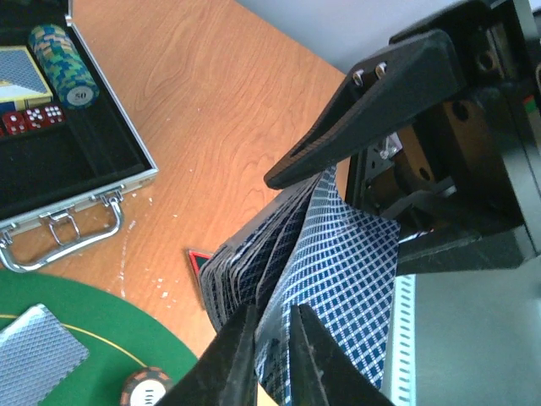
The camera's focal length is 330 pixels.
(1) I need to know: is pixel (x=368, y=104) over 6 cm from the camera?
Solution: yes
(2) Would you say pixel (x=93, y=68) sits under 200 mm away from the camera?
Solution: no
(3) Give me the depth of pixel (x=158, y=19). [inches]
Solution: Roughly 19.0 in from the viewpoint.
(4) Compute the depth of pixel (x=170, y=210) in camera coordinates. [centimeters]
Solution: Close to 37.4 cm.
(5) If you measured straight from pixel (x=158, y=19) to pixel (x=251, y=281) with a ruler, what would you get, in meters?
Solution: approx 0.513 m
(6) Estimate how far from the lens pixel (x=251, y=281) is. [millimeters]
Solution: That's 91 mm.
